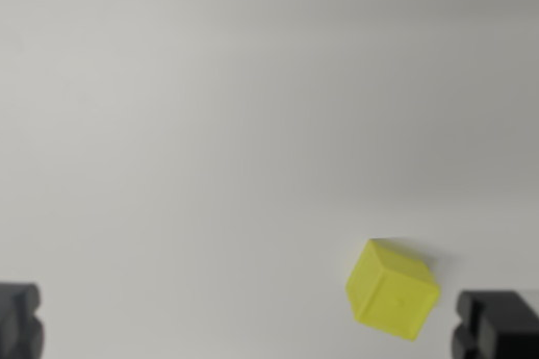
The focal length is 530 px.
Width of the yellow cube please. Something like 7.1cm.
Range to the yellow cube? Its depth is about 43.4cm.
